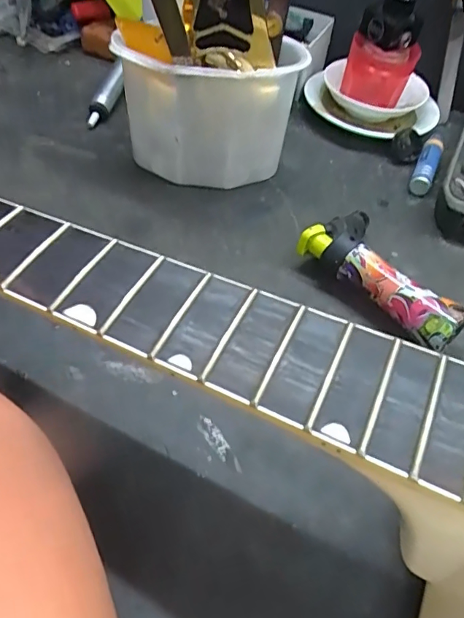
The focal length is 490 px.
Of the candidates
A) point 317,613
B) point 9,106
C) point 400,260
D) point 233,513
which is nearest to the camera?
point 317,613

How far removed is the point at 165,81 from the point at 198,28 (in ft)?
0.134

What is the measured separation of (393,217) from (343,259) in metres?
0.112

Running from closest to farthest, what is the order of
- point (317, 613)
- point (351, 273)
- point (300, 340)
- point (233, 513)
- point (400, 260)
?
point (300, 340), point (317, 613), point (233, 513), point (351, 273), point (400, 260)

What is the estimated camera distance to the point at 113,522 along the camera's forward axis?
0.239 m

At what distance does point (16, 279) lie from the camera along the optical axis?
205mm

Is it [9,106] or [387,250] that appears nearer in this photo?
[387,250]

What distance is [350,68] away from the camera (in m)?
0.477

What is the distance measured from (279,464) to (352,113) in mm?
380

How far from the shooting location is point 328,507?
25.3cm

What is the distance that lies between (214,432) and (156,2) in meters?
0.243

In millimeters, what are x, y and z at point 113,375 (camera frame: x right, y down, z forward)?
(-71, 40, 292)

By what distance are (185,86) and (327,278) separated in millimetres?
165

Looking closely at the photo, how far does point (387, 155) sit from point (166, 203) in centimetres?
22.2

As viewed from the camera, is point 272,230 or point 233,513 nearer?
point 233,513

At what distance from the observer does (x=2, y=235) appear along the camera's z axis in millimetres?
225

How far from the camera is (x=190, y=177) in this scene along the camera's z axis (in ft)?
1.306

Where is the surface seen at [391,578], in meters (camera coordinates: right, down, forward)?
(0.075, 0.127, 0.230)

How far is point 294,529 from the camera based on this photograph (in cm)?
24.4

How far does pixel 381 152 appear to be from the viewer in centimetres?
46.6

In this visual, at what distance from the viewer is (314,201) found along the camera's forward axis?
0.414 m

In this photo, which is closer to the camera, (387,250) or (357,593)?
(357,593)

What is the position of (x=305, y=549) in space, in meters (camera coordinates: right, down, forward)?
(0.036, 0.117, 0.238)
